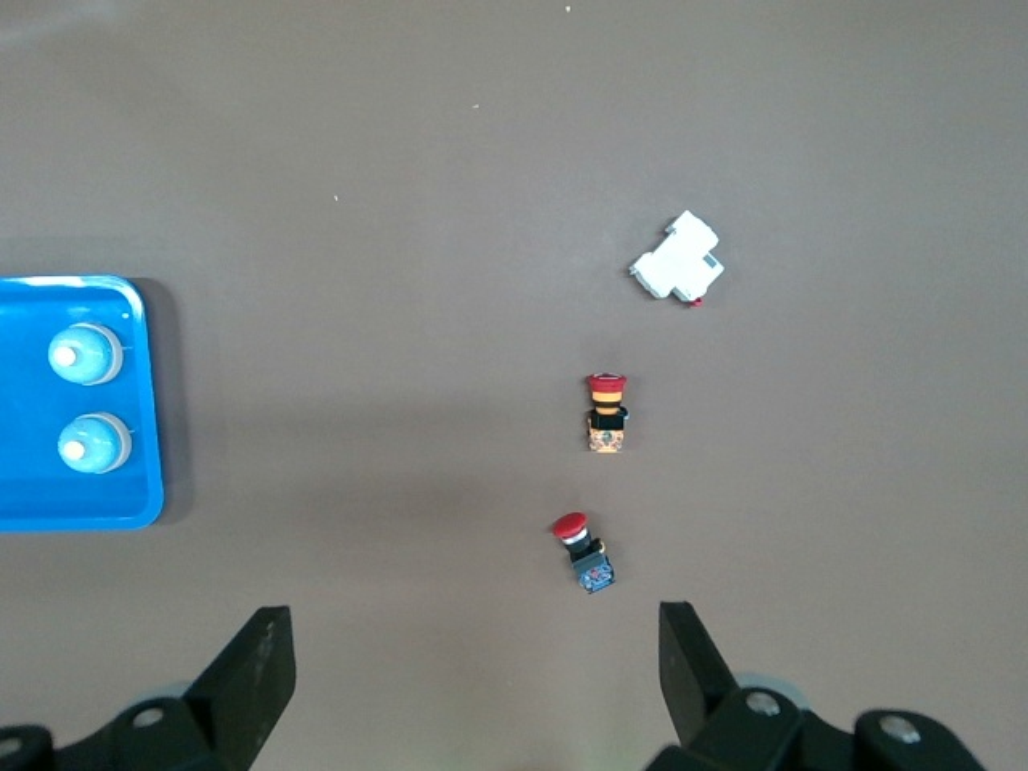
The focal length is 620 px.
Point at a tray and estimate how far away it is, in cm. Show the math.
Pixel: (44, 497)
Opposite edges: (81, 277), (81, 529)
Apparent size = 529 - 277 = 252 px
Physical size ~ 26.0 cm
Distance = focal length * physical size / apparent size = 620 * 26.0 / 252 = 64.0 cm
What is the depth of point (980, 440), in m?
0.636
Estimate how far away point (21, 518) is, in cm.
64.8
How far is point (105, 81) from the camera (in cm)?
62.0
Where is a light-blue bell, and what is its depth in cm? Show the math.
Pixel: (87, 349)
Opposite edges: (85, 323), (85, 384)
Apparent size = 384 - 323 = 61 px
Physical size ~ 6.1 cm
Distance = focal length * physical size / apparent size = 620 * 6.1 / 61 = 62.0 cm
